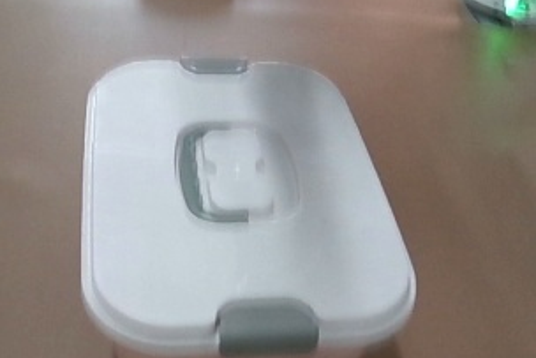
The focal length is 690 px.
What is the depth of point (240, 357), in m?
0.451
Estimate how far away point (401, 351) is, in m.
0.628
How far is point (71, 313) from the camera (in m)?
0.624
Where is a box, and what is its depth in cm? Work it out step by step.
Location: (247, 265)
Edges: (82, 243), (399, 233)
Size in the image = sqrt((399 - 82)^2 + (243 - 233)^2) = 317 px
Real size ≈ 23.2 cm
Distance from the camera = focal length * real size / size in the image = 690 * 23.2 / 317 = 50.5 cm
